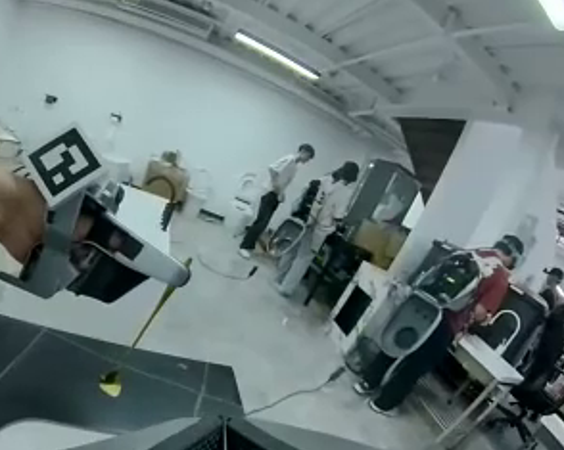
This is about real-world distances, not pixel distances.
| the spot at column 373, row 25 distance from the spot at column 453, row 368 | 3.25 meters. |
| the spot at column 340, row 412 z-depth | 1.72 meters. |
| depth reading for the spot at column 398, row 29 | 2.59 meters. |
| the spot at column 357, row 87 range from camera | 4.24 meters. |
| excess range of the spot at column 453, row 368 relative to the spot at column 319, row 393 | 0.42 meters. |
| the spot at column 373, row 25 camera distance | 2.71 meters. |
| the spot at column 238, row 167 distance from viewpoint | 4.97 meters. |
